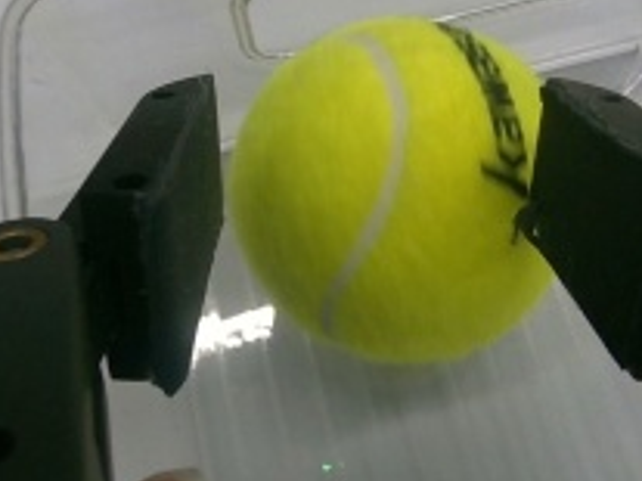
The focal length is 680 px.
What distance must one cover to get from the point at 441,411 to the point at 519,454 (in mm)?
19

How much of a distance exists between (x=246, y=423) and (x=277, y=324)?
2.4 cm

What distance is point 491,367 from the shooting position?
16.0cm

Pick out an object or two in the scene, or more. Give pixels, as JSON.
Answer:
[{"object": "tennis ball", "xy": [386, 187]}]

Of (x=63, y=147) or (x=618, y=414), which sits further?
(x=63, y=147)

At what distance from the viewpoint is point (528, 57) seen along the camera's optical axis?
18.1cm

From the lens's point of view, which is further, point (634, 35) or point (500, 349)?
point (634, 35)

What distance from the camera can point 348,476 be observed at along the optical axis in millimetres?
155

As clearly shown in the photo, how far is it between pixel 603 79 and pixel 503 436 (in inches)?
3.84

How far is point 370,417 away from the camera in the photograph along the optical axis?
158mm

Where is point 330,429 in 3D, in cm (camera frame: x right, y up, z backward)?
(0.2, -4.3, -15.8)

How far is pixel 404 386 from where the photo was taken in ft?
0.524

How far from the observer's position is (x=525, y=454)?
0.154 metres

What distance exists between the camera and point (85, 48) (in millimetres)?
139

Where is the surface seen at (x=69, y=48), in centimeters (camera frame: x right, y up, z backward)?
(-5.1, 3.9, -13.5)

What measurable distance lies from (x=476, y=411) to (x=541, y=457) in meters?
0.017

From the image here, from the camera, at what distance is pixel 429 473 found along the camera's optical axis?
0.506 feet
